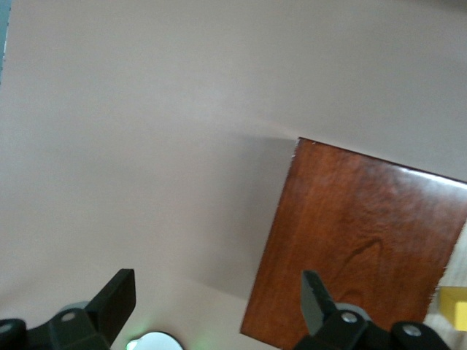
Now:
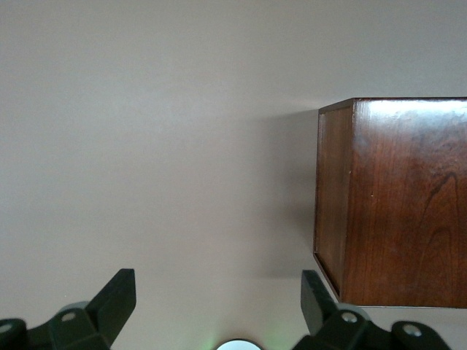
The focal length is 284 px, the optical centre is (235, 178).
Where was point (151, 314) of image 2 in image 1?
[98, 282]
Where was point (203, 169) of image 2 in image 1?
[177, 166]
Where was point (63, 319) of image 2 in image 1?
on the gripper
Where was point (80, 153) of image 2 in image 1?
[79, 121]
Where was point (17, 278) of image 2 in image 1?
[2, 212]
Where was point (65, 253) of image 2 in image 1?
[44, 203]
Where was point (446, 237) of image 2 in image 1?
[358, 301]
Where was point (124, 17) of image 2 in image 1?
[146, 12]
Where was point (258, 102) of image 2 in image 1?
[242, 118]
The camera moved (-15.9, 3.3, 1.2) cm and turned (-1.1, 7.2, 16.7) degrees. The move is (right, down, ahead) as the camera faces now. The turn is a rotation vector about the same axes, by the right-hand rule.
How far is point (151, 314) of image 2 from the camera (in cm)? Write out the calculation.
Same point in image 1: (98, 282)
Lens distortion: small
Corrected for the turn = (98, 282) rotated by (1.1, -7.2, -16.7) degrees = (91, 325)
Parallax in x = 91 - 151 = -60 px
Pixels from centre = 91 - 235 = -144 px
Depth = (focal length * move right - pixels from centre * move ahead) / parallax = (284 * (-15.9) - (-144) * 1.2) / (-60) = (-4515.6 - (-172.8)) / (-60) = -4342.8 / (-60) = 72.4 cm
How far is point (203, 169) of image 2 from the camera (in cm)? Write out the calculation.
Same point in image 1: (177, 166)
Lens distortion: small
Corrected for the turn = (177, 166) rotated by (1.1, -7.2, -16.7) degrees = (137, 183)
Parallax in x = 137 - 203 = -66 px
Pixels from centre = 137 - 235 = -98 px
Depth = (focal length * move right - pixels from centre * move ahead) / parallax = (284 * (-15.9) - (-98) * 1.2) / (-66) = (-4515.6 - (-117.6)) / (-66) = -4398 / (-66) = 66.6 cm
